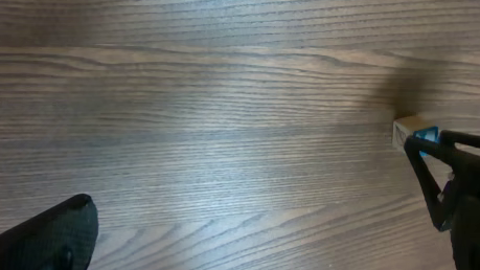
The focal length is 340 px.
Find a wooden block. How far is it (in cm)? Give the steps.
Position in the image: (410, 125)
Edge pixels: (392, 137), (432, 124)
Apparent size = sqrt((432 - 392)**2 + (137 - 124)**2) = 42 px
Real size ~ 4.0 cm
Depth = focal length * real size / apparent size = 340 * 4.0 / 42 = 32.4 cm
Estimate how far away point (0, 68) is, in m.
0.233
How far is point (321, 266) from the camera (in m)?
0.378
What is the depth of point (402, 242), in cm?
40.7
